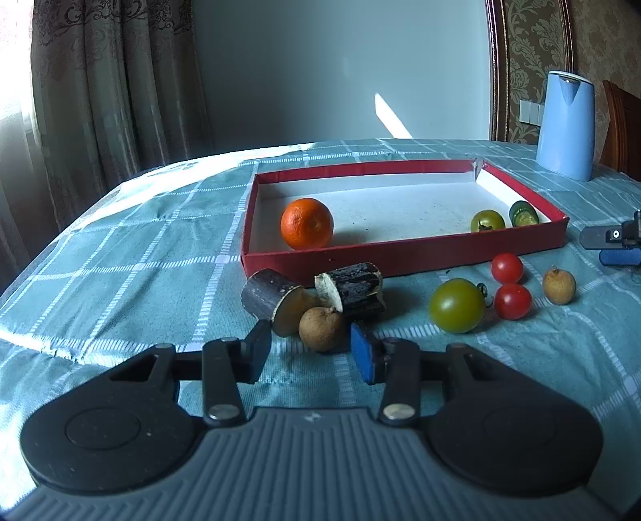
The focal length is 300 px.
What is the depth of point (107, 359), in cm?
15.7
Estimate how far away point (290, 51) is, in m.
1.01
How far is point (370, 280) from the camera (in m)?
0.17
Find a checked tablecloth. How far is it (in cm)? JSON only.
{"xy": [119, 256], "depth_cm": 27.6}
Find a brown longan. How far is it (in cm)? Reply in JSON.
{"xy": [322, 328], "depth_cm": 15.7}
